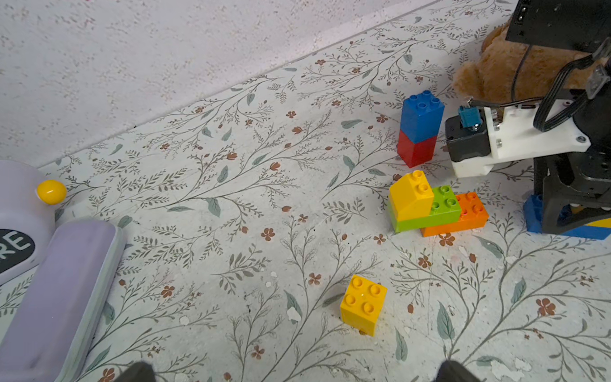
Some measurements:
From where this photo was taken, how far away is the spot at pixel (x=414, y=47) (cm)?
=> 54.2 cm
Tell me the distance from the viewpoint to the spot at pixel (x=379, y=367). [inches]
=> 9.9 in
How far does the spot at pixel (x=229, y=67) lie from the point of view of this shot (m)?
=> 0.572 m
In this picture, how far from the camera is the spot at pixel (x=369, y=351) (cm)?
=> 26.1 cm
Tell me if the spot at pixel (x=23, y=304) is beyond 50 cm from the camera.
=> no
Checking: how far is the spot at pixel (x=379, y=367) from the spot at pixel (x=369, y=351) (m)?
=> 0.014 m
